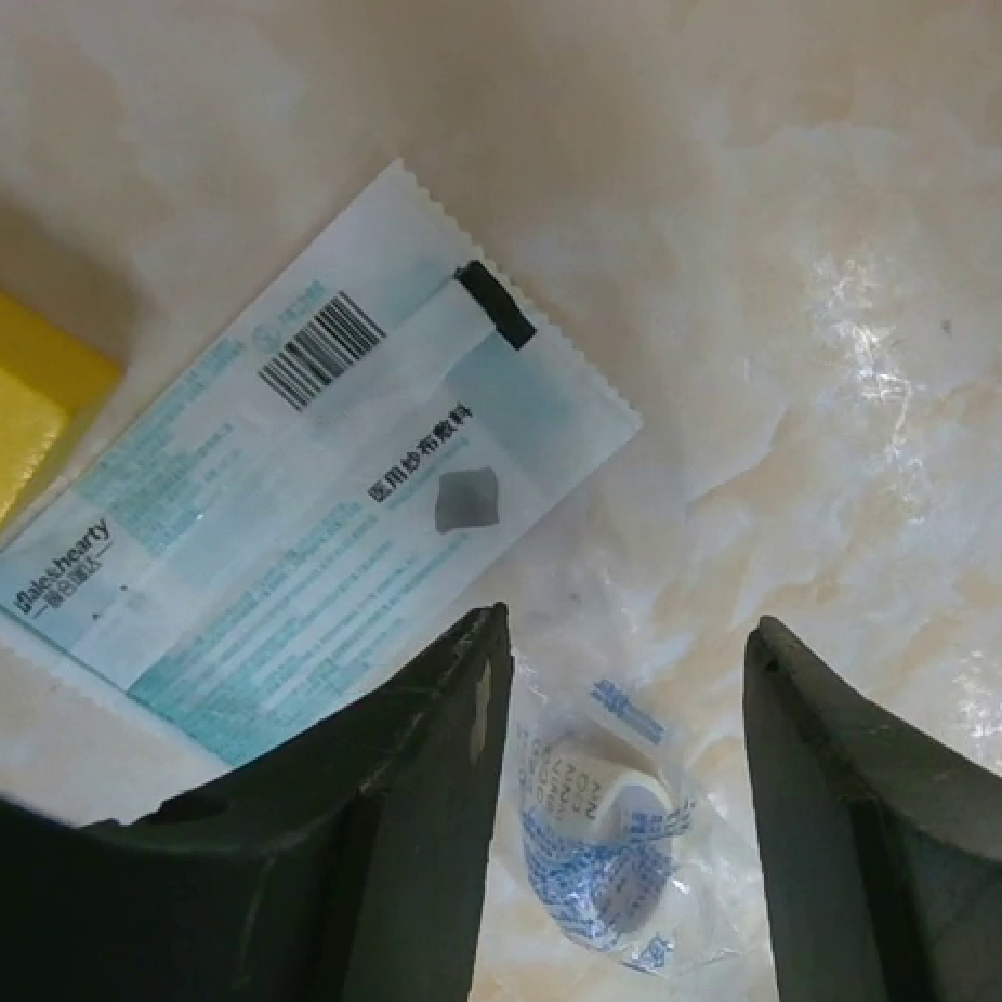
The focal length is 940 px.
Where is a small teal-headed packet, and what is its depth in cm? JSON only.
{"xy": [243, 568], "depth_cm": 16.0}
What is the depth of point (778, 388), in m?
0.170
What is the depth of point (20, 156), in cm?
13.4
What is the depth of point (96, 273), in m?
0.141
